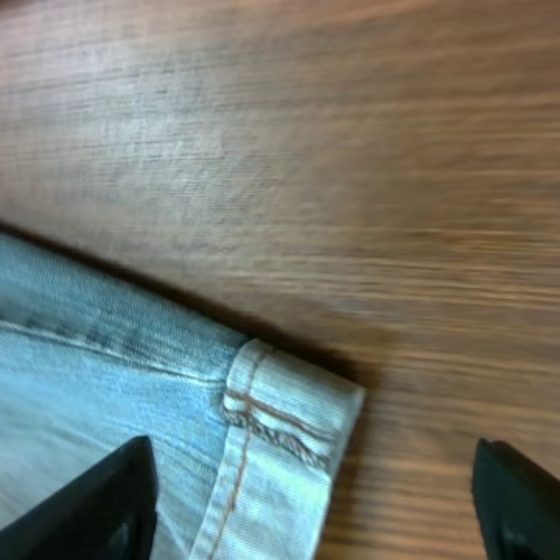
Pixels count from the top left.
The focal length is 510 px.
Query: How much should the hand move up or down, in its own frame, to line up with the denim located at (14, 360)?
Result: 0.027 m down.
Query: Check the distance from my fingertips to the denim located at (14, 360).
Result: About 0.134 m.
